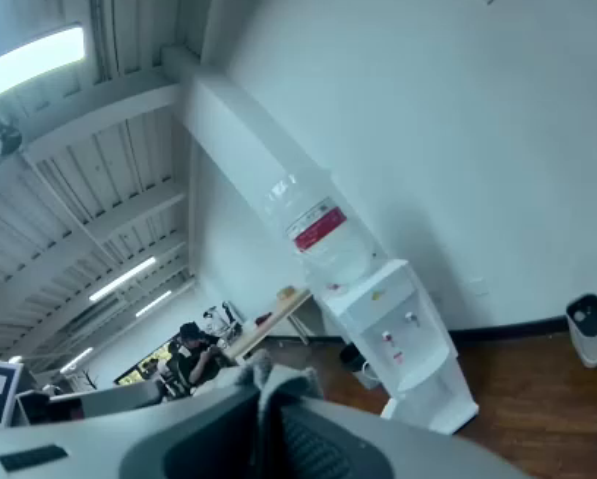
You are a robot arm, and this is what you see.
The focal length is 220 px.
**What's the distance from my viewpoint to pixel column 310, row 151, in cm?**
Close to 133.5 cm.

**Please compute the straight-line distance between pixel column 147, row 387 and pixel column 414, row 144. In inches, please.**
46.9 in

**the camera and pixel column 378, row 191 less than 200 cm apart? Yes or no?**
Yes.

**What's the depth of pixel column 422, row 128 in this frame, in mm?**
Around 894 mm.

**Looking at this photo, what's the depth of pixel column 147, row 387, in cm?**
Pixel column 147, row 387 sits about 14.4 cm away.

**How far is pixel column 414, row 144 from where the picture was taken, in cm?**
Depth: 95.0 cm.

